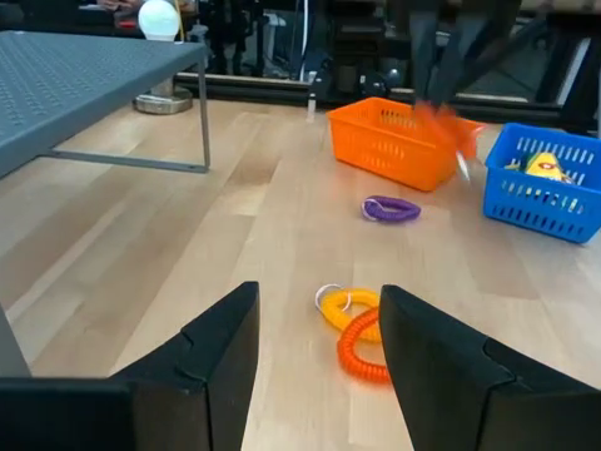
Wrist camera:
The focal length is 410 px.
How far are the pincers' tips from the blue basket at pixel (560, 208)?
About 34.1 cm.
How far are the pincers' tips from the orange plastic basket at pixel (385, 144)?
About 38.1 cm.
